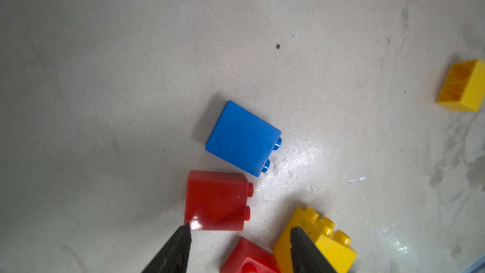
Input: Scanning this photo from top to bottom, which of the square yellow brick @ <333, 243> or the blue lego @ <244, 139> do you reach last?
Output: the square yellow brick
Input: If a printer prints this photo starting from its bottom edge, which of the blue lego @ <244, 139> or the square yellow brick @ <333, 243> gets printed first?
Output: the square yellow brick
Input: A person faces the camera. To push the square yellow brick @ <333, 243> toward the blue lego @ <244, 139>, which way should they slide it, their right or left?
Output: right
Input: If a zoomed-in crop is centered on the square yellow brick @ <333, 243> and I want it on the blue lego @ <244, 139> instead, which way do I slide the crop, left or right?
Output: left
